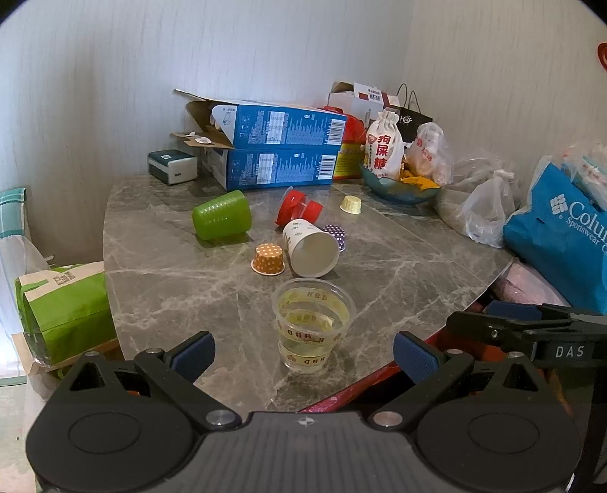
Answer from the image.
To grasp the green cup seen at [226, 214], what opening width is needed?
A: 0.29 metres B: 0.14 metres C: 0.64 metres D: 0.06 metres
D
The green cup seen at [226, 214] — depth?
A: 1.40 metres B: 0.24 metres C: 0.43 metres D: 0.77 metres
C
